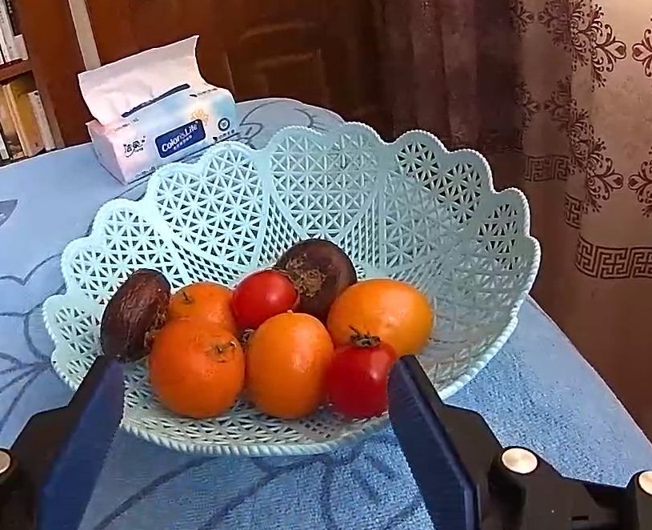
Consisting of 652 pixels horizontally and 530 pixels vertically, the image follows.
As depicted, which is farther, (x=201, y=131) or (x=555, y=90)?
(x=555, y=90)

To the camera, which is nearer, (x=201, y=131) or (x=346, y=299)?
(x=346, y=299)

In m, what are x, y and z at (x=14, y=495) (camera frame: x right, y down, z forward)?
(-0.050, 0.040, 0.064)

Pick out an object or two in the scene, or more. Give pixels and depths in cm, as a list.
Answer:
- pale green lattice basket (337,188): 28.9 cm

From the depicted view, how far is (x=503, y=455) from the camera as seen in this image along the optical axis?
8.0cm

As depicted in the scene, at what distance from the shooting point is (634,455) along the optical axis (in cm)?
15.5

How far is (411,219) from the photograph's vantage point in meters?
0.265

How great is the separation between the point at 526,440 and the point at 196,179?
0.737 ft

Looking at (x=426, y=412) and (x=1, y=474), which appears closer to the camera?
(x=1, y=474)

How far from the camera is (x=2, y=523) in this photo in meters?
0.056

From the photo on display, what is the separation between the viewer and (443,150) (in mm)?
251

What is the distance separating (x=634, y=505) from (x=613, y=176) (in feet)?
1.869

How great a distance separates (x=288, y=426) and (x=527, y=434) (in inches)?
3.69

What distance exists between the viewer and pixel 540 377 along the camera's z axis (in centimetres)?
19.3

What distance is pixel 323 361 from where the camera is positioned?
180mm

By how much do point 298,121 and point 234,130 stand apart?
0.210ft

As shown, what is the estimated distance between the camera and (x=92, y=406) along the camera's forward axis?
0.297 ft

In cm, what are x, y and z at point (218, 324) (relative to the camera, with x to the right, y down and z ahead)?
(-4.2, 2.3, 18.7)
